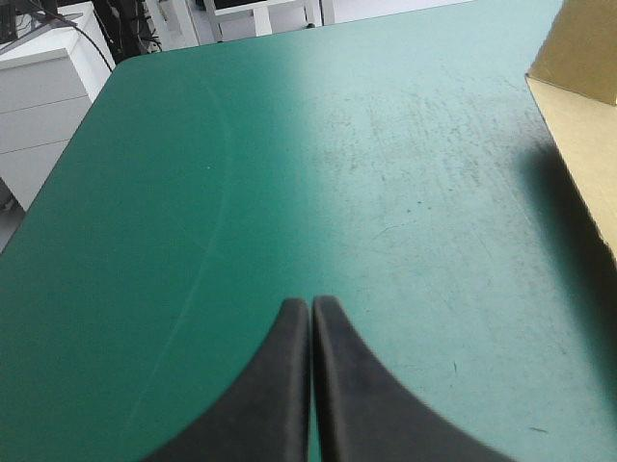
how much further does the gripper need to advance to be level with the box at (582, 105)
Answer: 287 millimeters
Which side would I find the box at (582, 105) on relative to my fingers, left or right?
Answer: right
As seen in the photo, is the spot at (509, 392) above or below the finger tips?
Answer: below
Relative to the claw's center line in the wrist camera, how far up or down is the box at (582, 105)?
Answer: up 12 millimeters
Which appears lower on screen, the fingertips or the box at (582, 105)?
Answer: the fingertips
